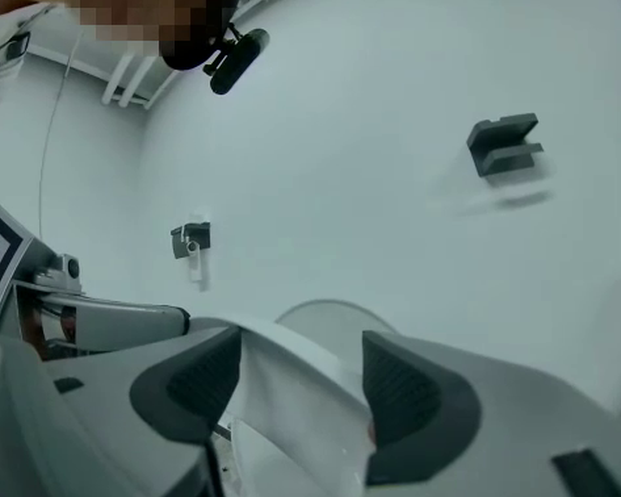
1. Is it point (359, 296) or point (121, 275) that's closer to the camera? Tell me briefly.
Looking at point (359, 296) and point (121, 275), the camera sits closer to point (359, 296).
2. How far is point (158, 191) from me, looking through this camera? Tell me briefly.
The camera is separated from point (158, 191) by 43.3 inches.
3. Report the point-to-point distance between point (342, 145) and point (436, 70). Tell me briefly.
The distance of point (342, 145) from point (436, 70) is about 15.0 inches.
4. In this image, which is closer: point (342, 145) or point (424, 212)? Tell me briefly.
Measured from the camera, the closer of point (342, 145) and point (424, 212) is point (424, 212).
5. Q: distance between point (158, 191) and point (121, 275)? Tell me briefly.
The actual distance between point (158, 191) and point (121, 275) is close to 30.5 inches.
